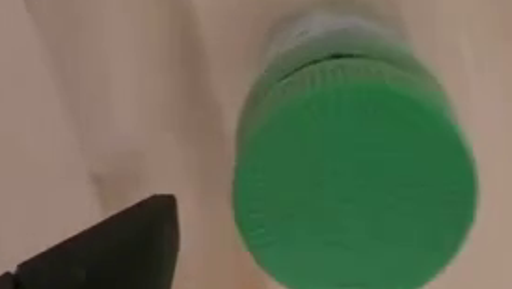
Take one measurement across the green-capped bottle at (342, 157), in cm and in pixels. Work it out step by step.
Actual span ≈ 4.0 cm
Edge pixels: (235, 157), (471, 157)
Span in the image = 471 - 235 = 236 px
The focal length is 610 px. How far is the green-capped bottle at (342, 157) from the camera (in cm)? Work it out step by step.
Distance from the camera = focal length * actual span / span in the image = 610 * 4.0 / 236 = 10.3 cm
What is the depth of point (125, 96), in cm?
19.7
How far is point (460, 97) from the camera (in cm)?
19.8
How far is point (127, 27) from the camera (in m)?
0.191
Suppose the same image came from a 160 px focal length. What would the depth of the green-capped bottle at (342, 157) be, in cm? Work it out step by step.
Distance from the camera = focal length * actual span / span in the image = 160 * 4.0 / 236 = 2.7 cm
